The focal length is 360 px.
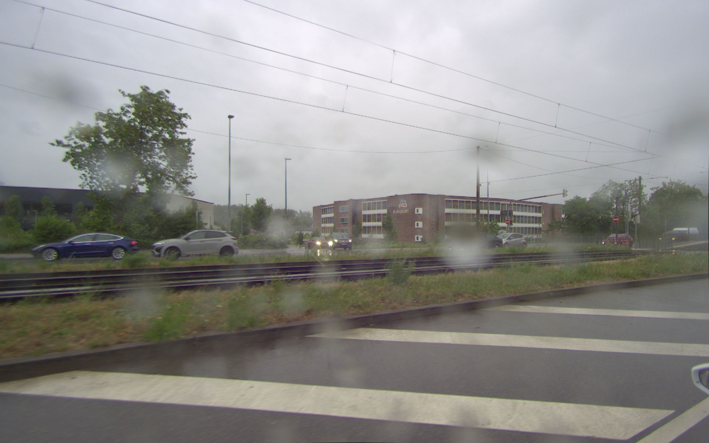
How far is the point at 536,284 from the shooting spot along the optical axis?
27.4 ft

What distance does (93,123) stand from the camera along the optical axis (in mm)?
23770

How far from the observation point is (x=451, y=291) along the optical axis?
7.15 m

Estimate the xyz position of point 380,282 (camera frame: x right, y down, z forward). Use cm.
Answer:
(52, 122, 795)

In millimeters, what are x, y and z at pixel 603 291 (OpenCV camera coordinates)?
(5882, 1549, 8683)

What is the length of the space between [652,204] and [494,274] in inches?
3471

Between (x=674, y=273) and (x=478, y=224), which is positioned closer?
(x=674, y=273)

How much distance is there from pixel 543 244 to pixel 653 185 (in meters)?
73.5

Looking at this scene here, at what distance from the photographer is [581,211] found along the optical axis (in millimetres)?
59457

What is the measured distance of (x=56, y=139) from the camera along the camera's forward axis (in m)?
22.8

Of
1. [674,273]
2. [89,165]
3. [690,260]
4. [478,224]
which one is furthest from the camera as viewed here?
[478,224]

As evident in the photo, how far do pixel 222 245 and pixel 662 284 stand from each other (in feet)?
59.4

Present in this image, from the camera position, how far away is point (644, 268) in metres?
11.1

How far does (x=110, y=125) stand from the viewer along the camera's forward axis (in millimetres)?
23609

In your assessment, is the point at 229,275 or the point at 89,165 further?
the point at 89,165

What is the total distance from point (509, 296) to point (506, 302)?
16 cm

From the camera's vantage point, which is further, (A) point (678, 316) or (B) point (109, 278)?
(B) point (109, 278)

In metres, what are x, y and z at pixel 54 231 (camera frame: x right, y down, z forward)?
(-19.60, 0.45, 23.58)

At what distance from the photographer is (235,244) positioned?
64.3 feet

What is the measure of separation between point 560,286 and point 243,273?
9.30 metres

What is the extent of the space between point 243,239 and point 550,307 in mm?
16389

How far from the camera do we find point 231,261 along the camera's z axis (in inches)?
519

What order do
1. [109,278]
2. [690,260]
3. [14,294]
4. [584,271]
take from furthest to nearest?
[690,260]
[109,278]
[584,271]
[14,294]
